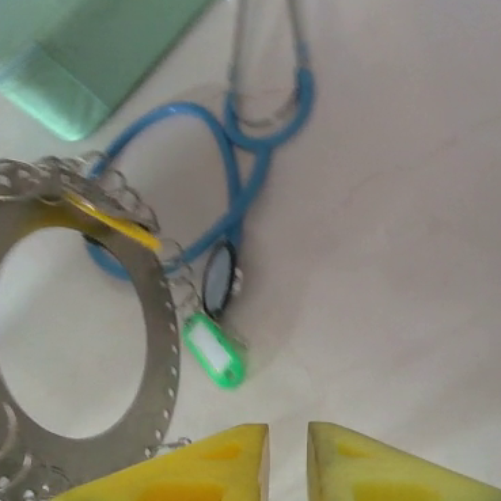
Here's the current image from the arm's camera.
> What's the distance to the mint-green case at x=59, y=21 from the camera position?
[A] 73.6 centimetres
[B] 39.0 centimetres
B
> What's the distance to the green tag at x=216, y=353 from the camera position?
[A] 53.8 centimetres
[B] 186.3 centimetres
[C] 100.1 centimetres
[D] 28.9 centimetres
D
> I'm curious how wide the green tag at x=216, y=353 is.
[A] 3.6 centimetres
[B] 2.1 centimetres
B
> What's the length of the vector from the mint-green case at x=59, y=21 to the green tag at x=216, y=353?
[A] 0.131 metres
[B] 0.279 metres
B
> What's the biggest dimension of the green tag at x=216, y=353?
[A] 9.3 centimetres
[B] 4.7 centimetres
B
